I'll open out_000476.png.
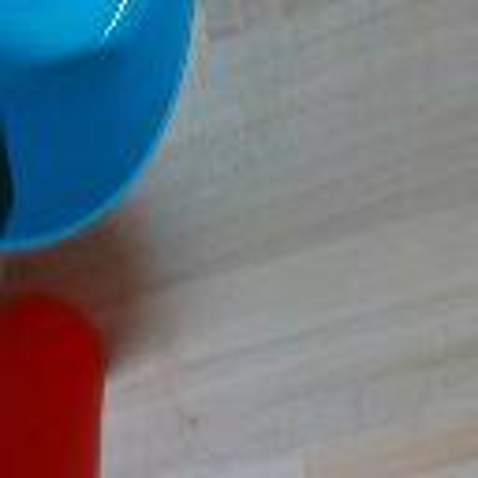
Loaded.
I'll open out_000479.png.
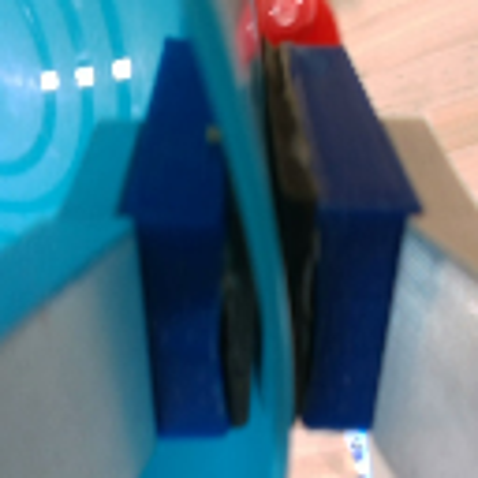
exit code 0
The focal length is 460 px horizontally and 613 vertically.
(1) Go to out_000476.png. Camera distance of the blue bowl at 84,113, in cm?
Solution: 13.7
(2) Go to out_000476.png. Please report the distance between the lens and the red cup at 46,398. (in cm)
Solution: 15.9
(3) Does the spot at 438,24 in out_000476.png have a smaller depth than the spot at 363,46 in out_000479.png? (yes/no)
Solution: Yes.
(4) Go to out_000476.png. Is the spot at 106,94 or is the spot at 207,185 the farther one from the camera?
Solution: spot at 207,185
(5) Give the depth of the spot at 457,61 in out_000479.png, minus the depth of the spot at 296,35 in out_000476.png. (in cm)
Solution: 22.5
